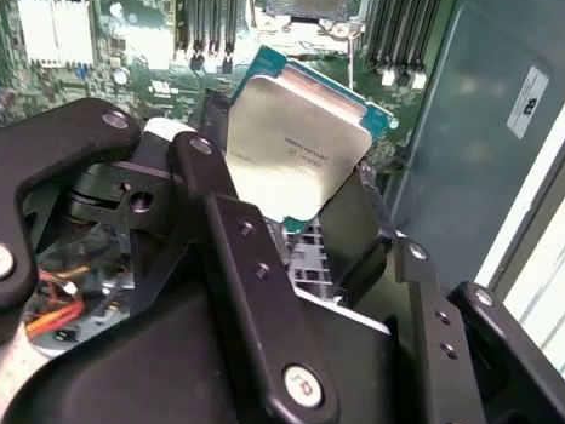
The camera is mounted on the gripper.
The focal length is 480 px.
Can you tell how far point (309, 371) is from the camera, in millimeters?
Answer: Roughly 66 mm from the viewpoint.
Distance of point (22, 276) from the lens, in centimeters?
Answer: Depth: 6.0 cm.
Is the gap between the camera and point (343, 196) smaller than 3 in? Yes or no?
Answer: No.
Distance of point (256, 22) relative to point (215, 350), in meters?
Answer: I'd say 0.267 m.
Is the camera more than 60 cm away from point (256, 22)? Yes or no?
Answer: No.
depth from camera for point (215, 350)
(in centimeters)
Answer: Approximately 6.9 cm.
